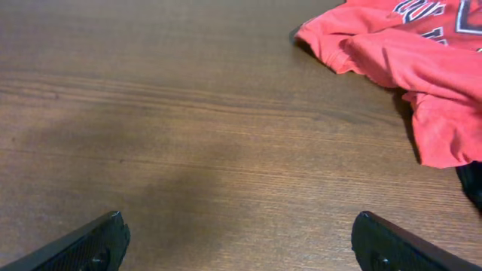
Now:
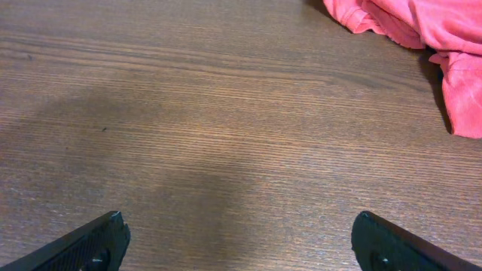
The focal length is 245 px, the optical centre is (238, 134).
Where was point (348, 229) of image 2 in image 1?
[329, 249]
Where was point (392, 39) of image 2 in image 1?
[370, 79]
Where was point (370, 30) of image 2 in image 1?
[352, 71]
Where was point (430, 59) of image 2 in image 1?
[402, 97]
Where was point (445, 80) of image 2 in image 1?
[414, 117]
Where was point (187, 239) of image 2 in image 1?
[192, 258]
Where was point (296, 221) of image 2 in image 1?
[285, 242]
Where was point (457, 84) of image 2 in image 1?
[424, 121]
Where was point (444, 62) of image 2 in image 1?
[413, 100]
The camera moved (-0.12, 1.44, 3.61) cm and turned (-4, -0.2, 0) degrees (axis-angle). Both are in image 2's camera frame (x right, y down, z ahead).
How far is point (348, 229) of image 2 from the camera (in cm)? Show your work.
In image 1: (329, 249)
Lens distortion: small
Corrected for the turn = (329, 249) rotated by (4, 0.2, 0) degrees = (327, 229)
Disparity in x = 327 − 348 = -21 px
Pixels from centre = 327 − 238 = 89 px
Depth = (focal length × move right − pixels from centre × move ahead) / disparity = (245 × (-0.12) − 89 × 3.61) / (-21) = (-29.4 − 321.29) / (-21) = -350.69 / (-21) = 16.7 cm
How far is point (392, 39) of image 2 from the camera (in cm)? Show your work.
In image 1: (370, 79)
Lens distortion: small
Corrected for the turn = (370, 79) rotated by (4, 0.2, 0) degrees = (374, 61)
Disparity in y = 61 − 39 = 22 px
Pixels from centre = 61 − 134 = -73 px
Depth = (focal length × move down − pixels from centre × move ahead) / disparity = (245 × 1.44 − (-73) × 3.61) / 22 = (352.8 − (-263.53)) / 22 = 616.33 / 22 = 28.0 cm
